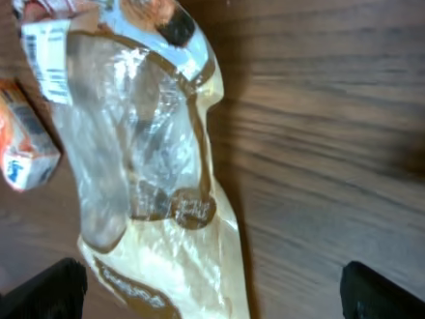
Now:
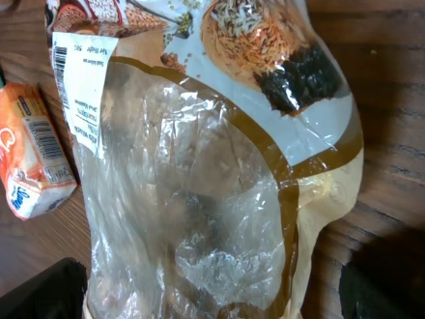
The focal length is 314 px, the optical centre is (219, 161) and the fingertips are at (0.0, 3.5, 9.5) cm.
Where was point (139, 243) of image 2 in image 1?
[108, 164]
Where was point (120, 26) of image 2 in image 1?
[70, 12]
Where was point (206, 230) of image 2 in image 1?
[148, 138]
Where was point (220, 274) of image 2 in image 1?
[162, 166]
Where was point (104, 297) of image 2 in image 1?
[93, 224]
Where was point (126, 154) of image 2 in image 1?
[86, 96]
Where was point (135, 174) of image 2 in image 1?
[95, 110]
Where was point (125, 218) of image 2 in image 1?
[95, 148]
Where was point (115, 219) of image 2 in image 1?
[89, 151]
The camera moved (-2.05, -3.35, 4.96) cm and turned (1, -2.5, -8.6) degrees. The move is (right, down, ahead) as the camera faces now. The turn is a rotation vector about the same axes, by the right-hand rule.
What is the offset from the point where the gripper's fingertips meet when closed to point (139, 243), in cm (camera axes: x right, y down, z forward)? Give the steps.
In image 1: (108, 164)
Lens distortion: small
With the camera's turn undone = (108, 164) rotated by (-1, 2.5, 8.6) degrees = (124, 154)
Parallax in y = 154 - 243 = -89 px
Pixels from centre = 154 - 161 = -7 px
Depth = (focal length × move down - pixels from centre × move ahead) / parallax = (314 × (-3.35) - (-7) × 4.96) / (-89) = (-1051.9 - (-34.72)) / (-89) = -1017.18 / (-89) = 11.4 cm
Right of the camera = (x - centre x) × depth / focal length = (139 - 219) × 11.4 / 314 = -2.9 cm
Down from the camera = (y - centre y) × depth / focal length = (243 - 161) × 11.4 / 314 = 3.0 cm
From the fingertips = (right, down, depth) - fingertips = (-2.9, 3.0, 11.4) - (0.0, 3.5, 9.5) = (-2.9, -0.5, 1.9) cm
Between the fingers? no
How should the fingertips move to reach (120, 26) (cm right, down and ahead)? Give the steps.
In image 1: (70, 12)
Lens distortion: small
With the camera's turn undone = (70, 12) rotated by (-1, 2.5, 8.6) degrees = (110, 2)
Parallax in y = 2 - 26 = -24 px
Pixels from centre = 2 - 161 = -159 px
Depth = (focal length × move down - pixels from centre × move ahead) / parallax = (314 × (-3.35) - (-159) × 4.96) / (-24) = (-1051.9 - (-788.64)) / (-24) = -263.26 / (-24) = 11.0 cm
Right of the camera = (x - centre x) × depth / focal length = (120 - 219) × 11.0 / 314 = -3.5 cm
Down from the camera = (y - centre y) × depth / focal length = (26 - 161) × 11.0 / 314 = -4.7 cm
From the fingertips = (right, down, depth) - fingertips = (-3.5, -4.7, 11.0) - (0.0, 3.5, 9.5) = (-3.5, -8.2, 1.5) cm
Between the fingers? no
